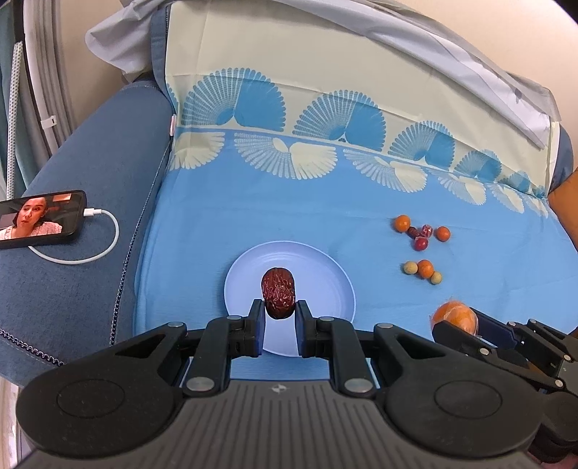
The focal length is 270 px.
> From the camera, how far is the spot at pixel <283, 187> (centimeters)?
approx. 59.7 cm
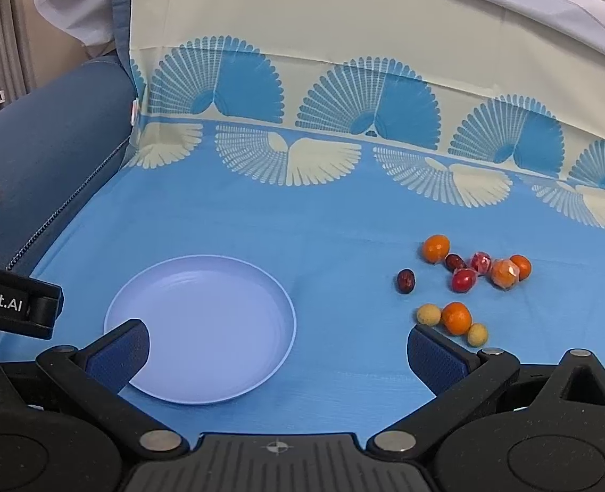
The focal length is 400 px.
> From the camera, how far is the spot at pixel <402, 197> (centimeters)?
approx. 64.3 cm
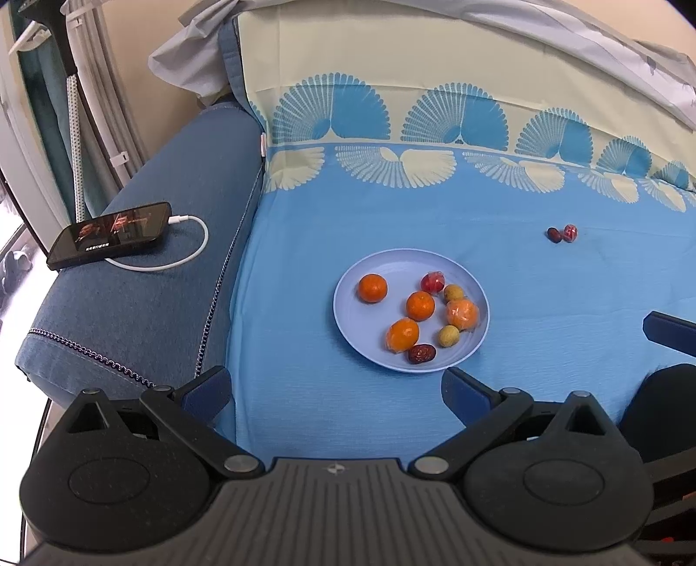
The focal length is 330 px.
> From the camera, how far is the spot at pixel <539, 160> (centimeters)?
approx. 68.7 cm
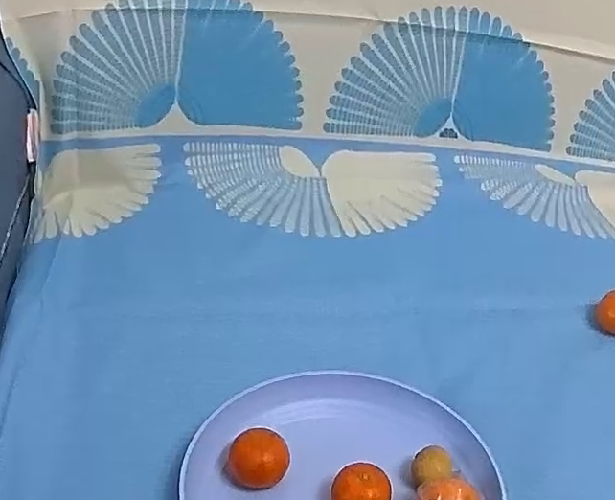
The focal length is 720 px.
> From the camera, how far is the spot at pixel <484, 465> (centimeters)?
approx. 43.5 cm
